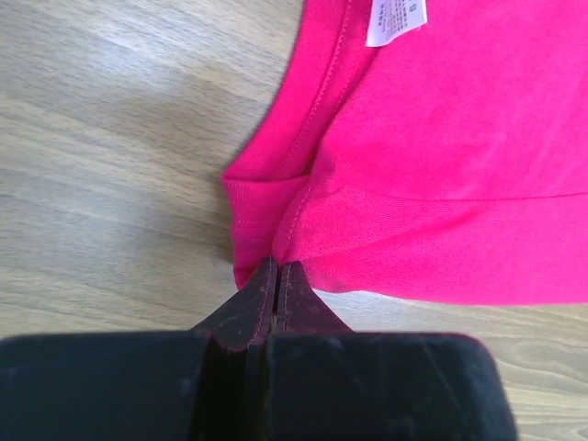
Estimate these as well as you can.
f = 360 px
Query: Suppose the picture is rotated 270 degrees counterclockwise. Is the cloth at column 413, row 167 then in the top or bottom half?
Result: bottom
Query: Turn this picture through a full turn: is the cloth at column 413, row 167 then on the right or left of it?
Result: right
